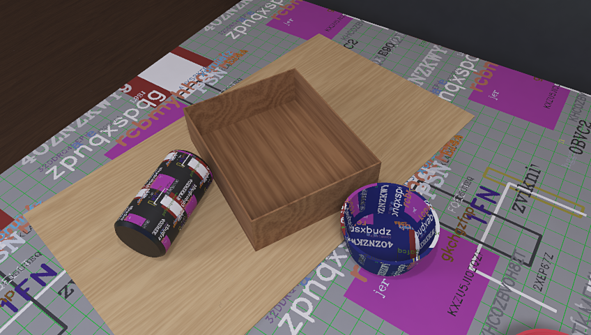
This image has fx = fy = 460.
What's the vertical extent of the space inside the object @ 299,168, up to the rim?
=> Approx. 60 mm.
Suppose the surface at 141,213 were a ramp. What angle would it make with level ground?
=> Approx. 3 deg.
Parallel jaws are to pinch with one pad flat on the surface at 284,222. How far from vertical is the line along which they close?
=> Approx. 90 deg.
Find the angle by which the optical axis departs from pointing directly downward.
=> Approx. 41 deg.
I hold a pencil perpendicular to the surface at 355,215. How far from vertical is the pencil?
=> Approx. 76 deg.
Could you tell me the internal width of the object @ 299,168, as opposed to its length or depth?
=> Approx. 171 mm.
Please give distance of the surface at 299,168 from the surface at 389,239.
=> Approx. 157 mm.
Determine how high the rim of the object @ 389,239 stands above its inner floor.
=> Approx. 43 mm.
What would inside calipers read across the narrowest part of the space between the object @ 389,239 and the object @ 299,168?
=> Approx. 10 mm.
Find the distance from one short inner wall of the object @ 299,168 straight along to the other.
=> Approx. 210 mm.
